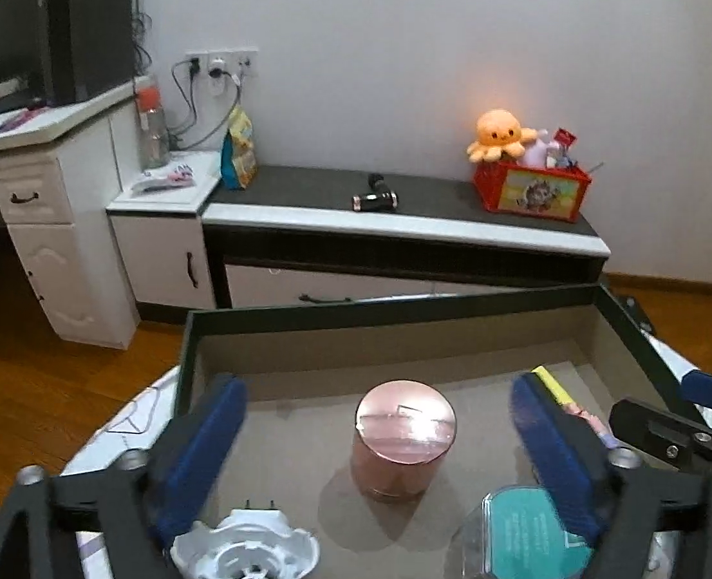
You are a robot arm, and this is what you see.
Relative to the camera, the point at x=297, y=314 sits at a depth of 22.0 centimetres.
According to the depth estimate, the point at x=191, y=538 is 12.1 centimetres from the camera.
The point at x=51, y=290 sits 94.4 centimetres from the camera.
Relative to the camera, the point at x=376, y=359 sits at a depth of 24.7 centimetres.
